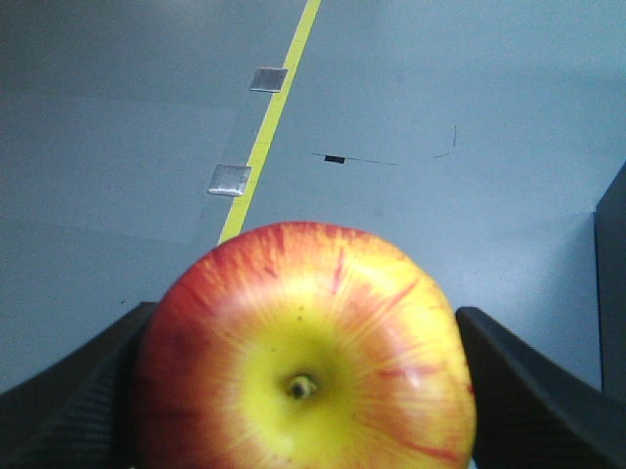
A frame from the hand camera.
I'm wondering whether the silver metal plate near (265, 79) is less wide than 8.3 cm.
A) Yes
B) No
B
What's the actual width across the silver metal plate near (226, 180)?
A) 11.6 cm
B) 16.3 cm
A
